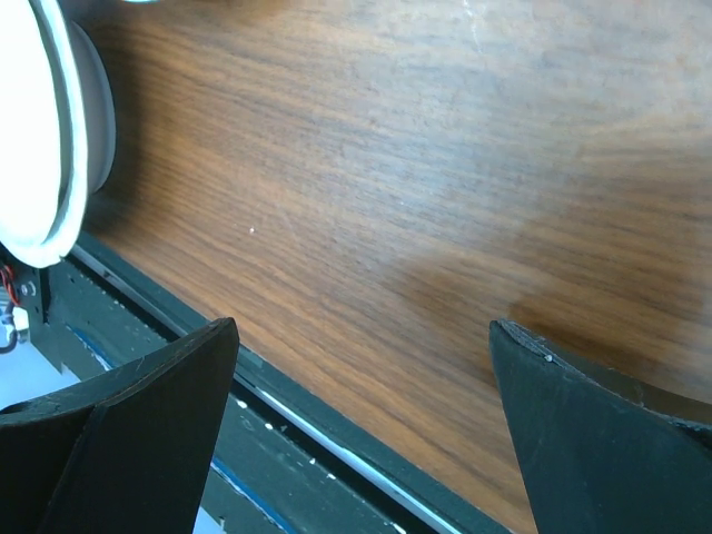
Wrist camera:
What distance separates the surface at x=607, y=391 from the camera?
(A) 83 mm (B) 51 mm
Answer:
(A) 83 mm
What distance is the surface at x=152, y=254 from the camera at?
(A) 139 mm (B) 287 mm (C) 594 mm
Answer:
(B) 287 mm
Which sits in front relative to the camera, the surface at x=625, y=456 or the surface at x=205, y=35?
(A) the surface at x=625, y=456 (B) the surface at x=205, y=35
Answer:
(A) the surface at x=625, y=456
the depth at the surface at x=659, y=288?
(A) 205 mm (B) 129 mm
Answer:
(B) 129 mm
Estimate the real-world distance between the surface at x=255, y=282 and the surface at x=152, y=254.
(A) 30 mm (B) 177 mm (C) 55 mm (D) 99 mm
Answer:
(D) 99 mm
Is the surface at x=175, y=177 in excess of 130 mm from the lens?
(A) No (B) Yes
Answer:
(B) Yes
